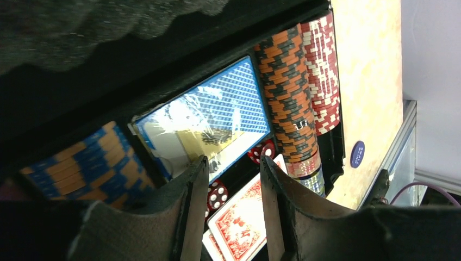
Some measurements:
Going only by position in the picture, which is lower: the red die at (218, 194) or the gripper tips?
the red die at (218, 194)
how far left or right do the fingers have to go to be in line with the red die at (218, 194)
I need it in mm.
12 left
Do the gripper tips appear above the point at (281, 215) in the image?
yes
